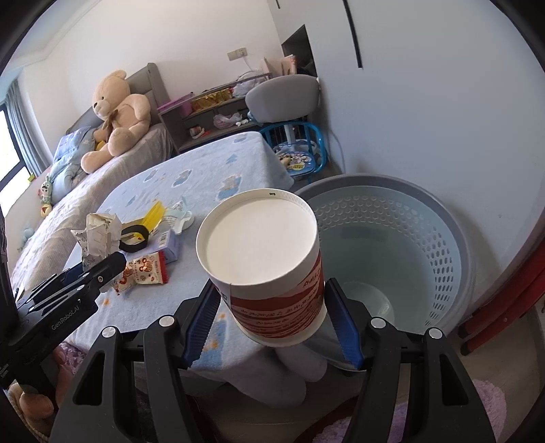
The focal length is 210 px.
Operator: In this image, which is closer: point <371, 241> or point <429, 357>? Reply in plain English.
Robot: Going with point <429, 357>.
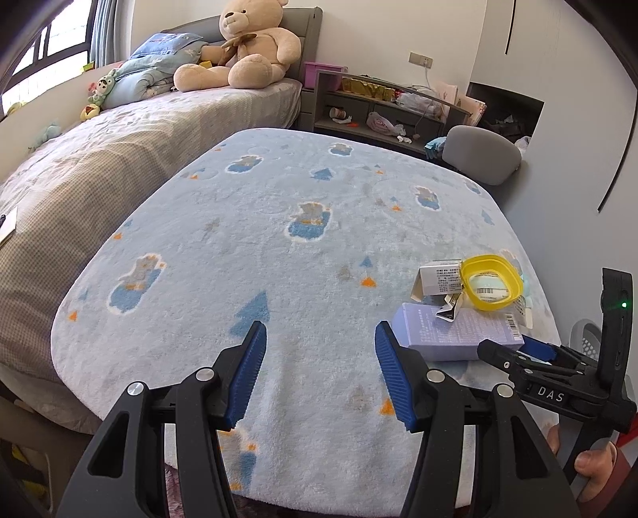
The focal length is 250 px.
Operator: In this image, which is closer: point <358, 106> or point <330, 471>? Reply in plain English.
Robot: Going with point <330, 471>.
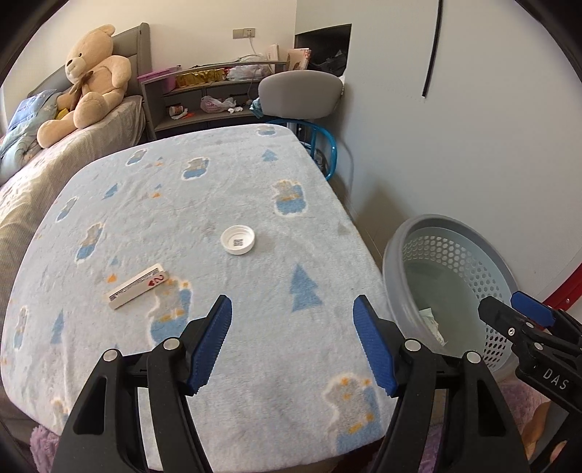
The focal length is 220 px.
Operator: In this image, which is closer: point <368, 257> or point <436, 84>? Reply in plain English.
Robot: Going with point <368, 257>.
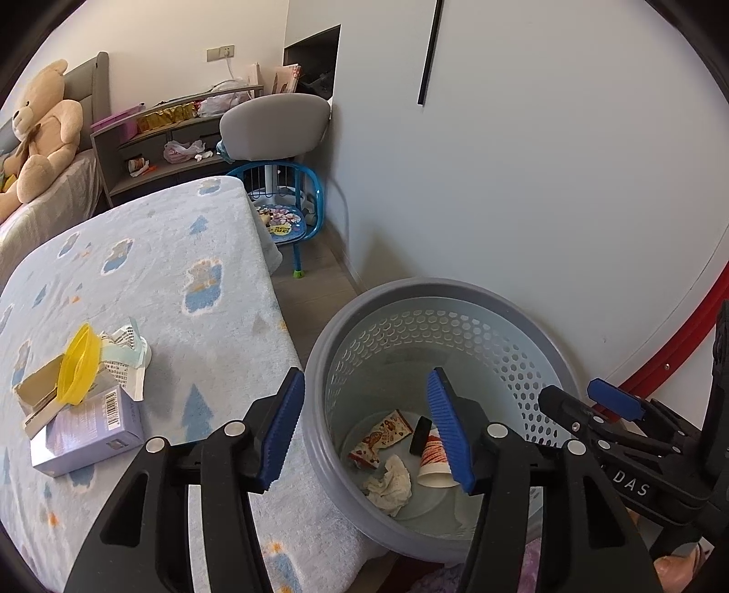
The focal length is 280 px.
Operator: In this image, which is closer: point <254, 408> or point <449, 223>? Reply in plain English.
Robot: Going with point <254, 408>.
